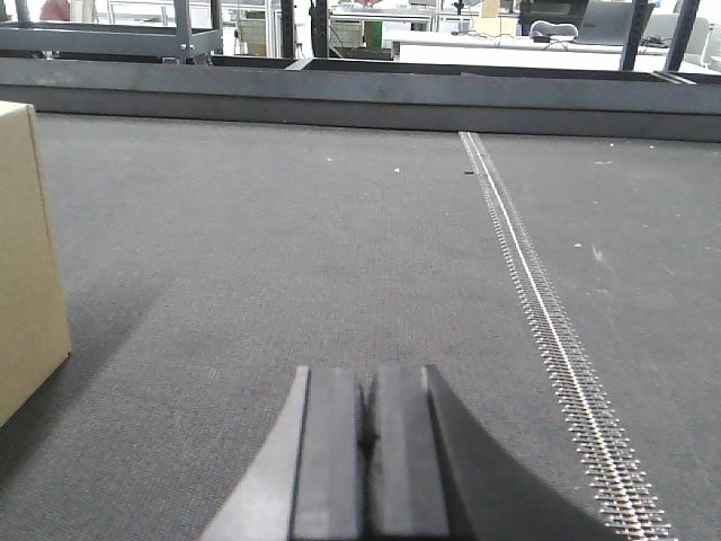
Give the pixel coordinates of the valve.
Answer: I don't see a valve.
